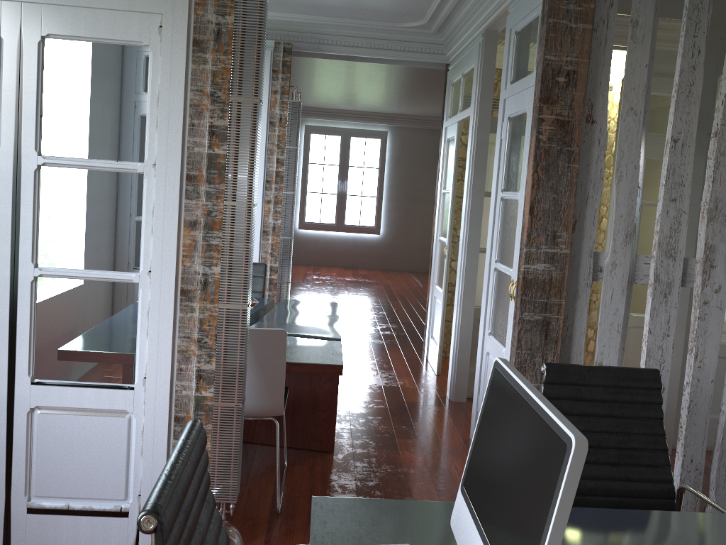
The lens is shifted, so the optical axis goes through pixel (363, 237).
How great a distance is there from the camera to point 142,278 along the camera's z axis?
2460 millimetres

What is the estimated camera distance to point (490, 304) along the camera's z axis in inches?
153

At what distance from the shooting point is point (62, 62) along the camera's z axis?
7.84ft

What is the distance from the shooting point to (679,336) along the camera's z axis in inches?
158

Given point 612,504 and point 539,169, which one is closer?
point 612,504

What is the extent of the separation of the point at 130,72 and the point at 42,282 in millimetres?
887

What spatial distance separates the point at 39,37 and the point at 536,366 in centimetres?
228

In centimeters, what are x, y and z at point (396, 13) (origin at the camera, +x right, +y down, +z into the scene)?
(27, -182, 510)

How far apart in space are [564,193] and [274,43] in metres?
3.71

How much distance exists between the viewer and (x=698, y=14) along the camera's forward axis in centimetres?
242

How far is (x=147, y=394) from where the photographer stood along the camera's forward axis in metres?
2.49

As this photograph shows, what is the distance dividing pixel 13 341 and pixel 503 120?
2.87 metres

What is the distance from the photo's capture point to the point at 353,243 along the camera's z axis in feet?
40.1

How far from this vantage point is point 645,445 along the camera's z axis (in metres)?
2.15

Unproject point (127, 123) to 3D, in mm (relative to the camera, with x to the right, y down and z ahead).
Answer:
(-907, -438, 2422)

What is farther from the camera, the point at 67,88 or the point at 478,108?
the point at 478,108

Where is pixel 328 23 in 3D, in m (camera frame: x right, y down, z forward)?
(-0.30, -1.87, 5.49)

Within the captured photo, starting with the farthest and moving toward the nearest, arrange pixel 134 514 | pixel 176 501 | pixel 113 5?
pixel 134 514 > pixel 113 5 > pixel 176 501

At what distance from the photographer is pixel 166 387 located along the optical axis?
2.49 meters

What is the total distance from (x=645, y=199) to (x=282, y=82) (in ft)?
15.7

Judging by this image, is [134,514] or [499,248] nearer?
[134,514]

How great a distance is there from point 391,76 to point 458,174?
8.30ft

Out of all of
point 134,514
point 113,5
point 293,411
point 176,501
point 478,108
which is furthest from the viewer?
point 478,108
